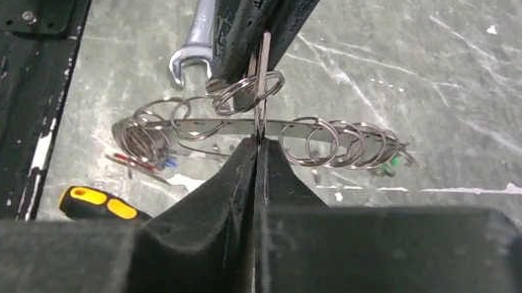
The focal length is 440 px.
<question>Do I correct left or right to get aligned with the screwdriver? Reply in plain English.</question>
<answer>From the hand's current position, the screwdriver is to the left.</answer>
<question>What distance along the pointing axis separates the jaws from the wrench? Reply in plain English.</question>
<answer>Counting only the direction the gripper points, the wrench is ahead of the jaw tips by 9.0 in.</answer>
<question>What's the camera depth reading for the screwdriver? Reply in plain English.</question>
<answer>The distance between the lens and the screwdriver is 13.4 in.</answer>
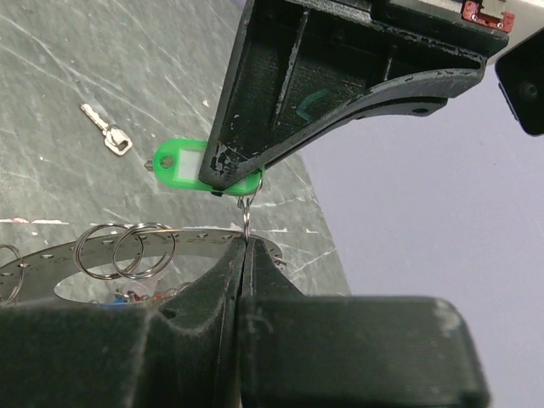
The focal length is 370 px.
<question>Do I correct left or right to get aligned with the green-tagged key? Reply in plain English.</question>
<answer>From the hand's current position, the green-tagged key is to the left.</answer>
<question>What distance along the pointing axis separates the jaws from the green-tagged key? Reply in plain English.</question>
<answer>Counting only the direction the gripper points, the green-tagged key is ahead of the jaw tips by 1.3 in.</answer>
